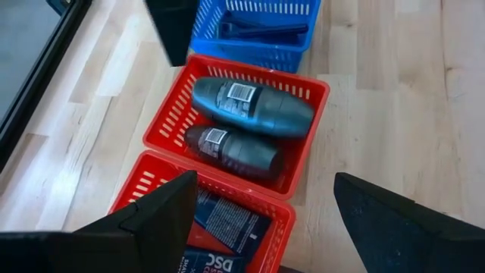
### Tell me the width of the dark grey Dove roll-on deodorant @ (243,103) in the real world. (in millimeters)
48 millimeters

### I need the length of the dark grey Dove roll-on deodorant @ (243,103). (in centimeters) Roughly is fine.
13 centimeters

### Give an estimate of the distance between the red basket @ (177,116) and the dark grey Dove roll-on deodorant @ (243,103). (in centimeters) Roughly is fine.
8 centimeters

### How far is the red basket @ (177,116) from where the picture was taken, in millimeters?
280 millimeters

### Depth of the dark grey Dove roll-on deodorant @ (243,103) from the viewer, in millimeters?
249 millimeters

